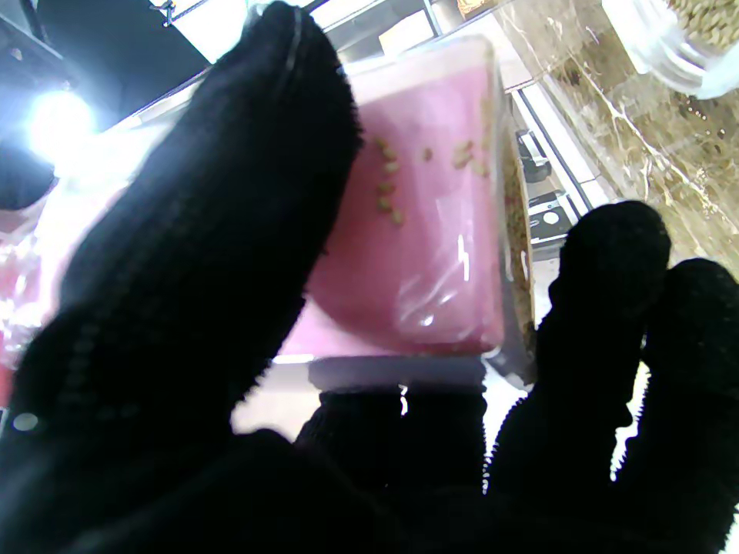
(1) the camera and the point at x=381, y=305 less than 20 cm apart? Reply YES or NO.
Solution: YES
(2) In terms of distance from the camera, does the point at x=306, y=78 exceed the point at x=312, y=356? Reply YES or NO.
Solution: NO
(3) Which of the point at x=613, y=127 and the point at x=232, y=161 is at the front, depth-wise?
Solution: the point at x=232, y=161
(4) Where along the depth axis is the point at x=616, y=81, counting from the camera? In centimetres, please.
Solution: 33.8 cm
